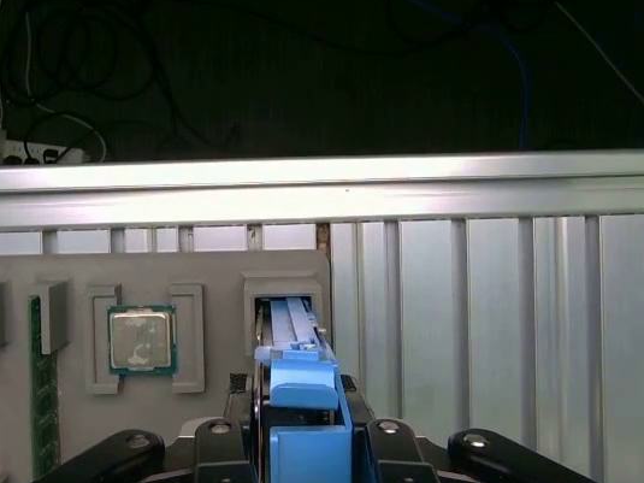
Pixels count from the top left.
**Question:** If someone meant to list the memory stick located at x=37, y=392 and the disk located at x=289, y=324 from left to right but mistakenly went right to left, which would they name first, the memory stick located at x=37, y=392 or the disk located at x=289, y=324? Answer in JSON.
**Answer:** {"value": "the disk"}

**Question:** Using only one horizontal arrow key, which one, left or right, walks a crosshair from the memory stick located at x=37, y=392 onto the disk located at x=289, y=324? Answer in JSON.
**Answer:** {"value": "right"}

